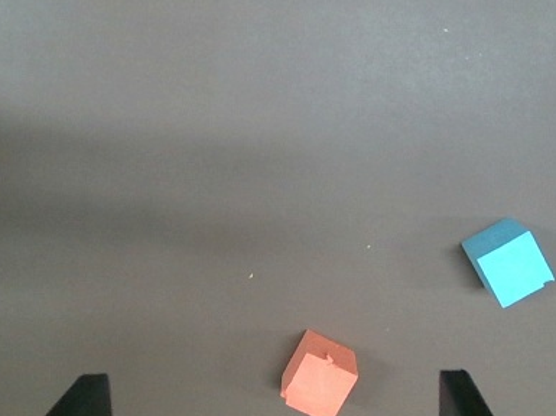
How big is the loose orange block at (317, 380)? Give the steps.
Actual size: about 7.9 cm
Edges: (303, 412), (335, 342)
Size in the image = sqrt((335 - 303)^2 + (412 - 342)^2) = 77 px
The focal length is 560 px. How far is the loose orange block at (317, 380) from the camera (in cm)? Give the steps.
Depth = focal length * actual size / size in the image = 560 * 7.9 / 77 = 57.5 cm
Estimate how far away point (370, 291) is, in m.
0.612
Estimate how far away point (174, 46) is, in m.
0.572
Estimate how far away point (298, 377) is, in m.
0.566
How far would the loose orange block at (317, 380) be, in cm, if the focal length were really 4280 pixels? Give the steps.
Depth = focal length * actual size / size in the image = 4280 * 7.9 / 77 = 439.1 cm
